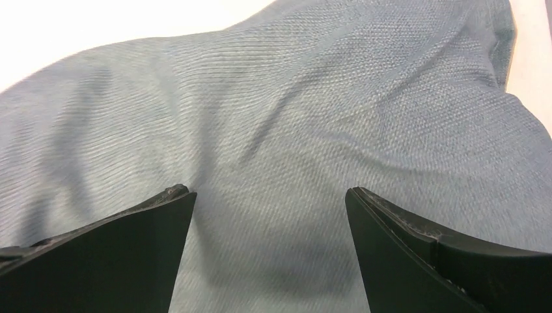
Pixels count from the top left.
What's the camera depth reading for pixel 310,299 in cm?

Approximately 15.9 cm.

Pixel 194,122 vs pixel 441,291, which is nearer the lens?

Pixel 441,291.

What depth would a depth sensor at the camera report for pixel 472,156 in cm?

Approximately 17.7 cm.

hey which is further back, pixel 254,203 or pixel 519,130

Pixel 519,130.

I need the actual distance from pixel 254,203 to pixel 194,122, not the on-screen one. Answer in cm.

Approximately 6.2 cm.

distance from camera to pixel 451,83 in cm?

Approximately 20.0 cm.

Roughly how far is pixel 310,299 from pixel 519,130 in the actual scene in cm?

Approximately 18.0 cm.

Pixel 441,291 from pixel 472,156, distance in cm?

Approximately 14.3 cm.

